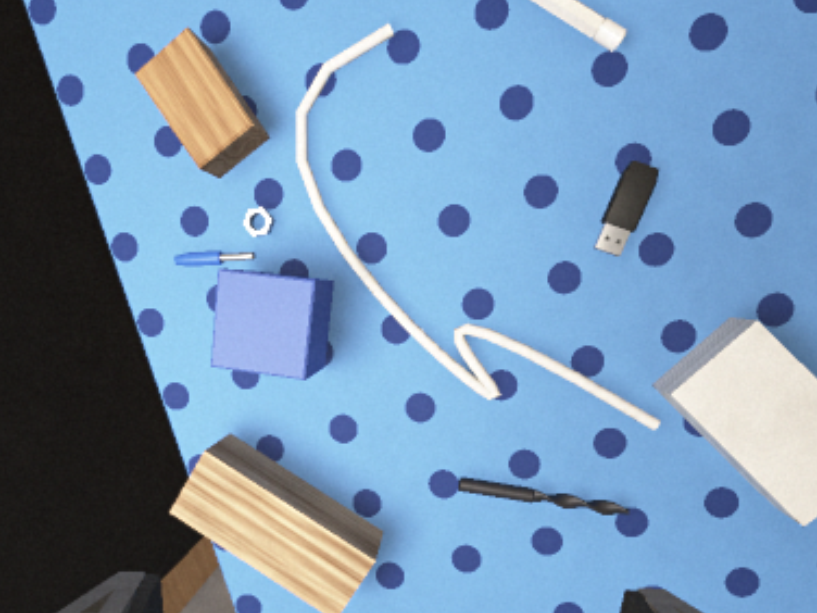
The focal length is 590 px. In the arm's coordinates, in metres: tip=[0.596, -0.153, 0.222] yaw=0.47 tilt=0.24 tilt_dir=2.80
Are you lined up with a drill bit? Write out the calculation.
Drill bit: at (537, 496)
Going straight down, the gripper lands at: (431, 384)
Gap right in the image ≈ 0.056 m
Gap up in the image ≈ -0.052 m
Image right, in the arm's axes = (cos(yaw), sin(yaw)) = (cos(0.47), sin(0.47)) = (0.892, 0.453)
Image up, in the arm's axes = (-sin(yaw), cos(yaw)) = (-0.453, 0.892)
Move = gap right × image right + gap up × image up = 0.056 × (0.892, 0.453) + (-0.052) × (-0.453, 0.892) = (0.074, -0.021) m
New position = tip + move = (0.596, -0.153) + (0.074, -0.021) = (0.670, -0.174) m
Distance to move = √(0.074² + (-0.021)²) = 0.077 m
Lined up (within 0.02 m)? 0.077 ≥ 0.02, so no
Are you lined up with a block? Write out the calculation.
Block: at (270, 322)
Going straight down, the gripper lands at: (431, 384)
Gap right in the image ≈ -0.072 m
Gap up in the image ≈ 0.031 m
Image right, in the arm's axes = (cos(yaw), sin(yaw)) = (cos(0.47), sin(0.47)) = (0.892, 0.453)
Image up, in the arm's axes = (-sin(yaw), cos(yaw)) = (-0.453, 0.892)
Move = gap right × image right + gap up × image up = -0.072 × (0.892, 0.453) + 0.031 × (-0.453, 0.892) = (-0.078, -0.005) m
New position = tip + move = (0.596, -0.153) + (-0.078, -0.005) = (0.518, -0.158) m
Distance to move = √((-0.078)² + (-0.005)²) = 0.078 m
Lined up (within 0.02 m)? 0.078 ≥ 0.02, so no
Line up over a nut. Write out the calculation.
Nut: at (250, 222)
Going straight down, the gripper lands at: (431, 384)
Gap right in the image ≈ -0.095 m
Gap up in the image ≈ 0.078 m
Image right, in the arm's axes = (cos(yaw), sin(yaw)) = (cos(0.47), sin(0.47)) = (0.892, 0.453)
Image up, in the arm's axes = (-sin(yaw), cos(yaw)) = (-0.453, 0.892)
Move = gap right × image right + gap up × image up = -0.095 × (0.892, 0.453) + 0.078 × (-0.453, 0.892) = (-0.120, 0.027) m
New position = tip + move = (0.596, -0.153) + (-0.120, 0.027) = (0.476, -0.126) m
Distance to move = √((-0.120)² + 0.027²) = 0.123 m
Lined up before the move (within 0.02 m)? 0.123 ≥ 0.02, so no
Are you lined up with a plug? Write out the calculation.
Plug: at (626, 207)
Going straight down, the gripper lands at: (431, 384)
Gap right in the image ≈ 0.084 m
Gap up in the image ≈ 0.088 m
Image right, in the arm's axes = (cos(yaw), sin(yaw)) = (cos(0.47), sin(0.47)) = (0.892, 0.453)
Image up, in the arm's axes = (-sin(yaw), cos(yaw)) = (-0.453, 0.892)
Move = gap right × image right + gap up × image up = 0.084 × (0.892, 0.453) + 0.088 × (-0.453, 0.892) = (0.035, 0.117) m
New position = tip + move = (0.596, -0.153) + (0.035, 0.117) = (0.631, -0.036) m
Distance to move = √(0.035² + 0.117²) = 0.122 m
Lined up (within 0.02 m)? 0.122 ≥ 0.02, so no
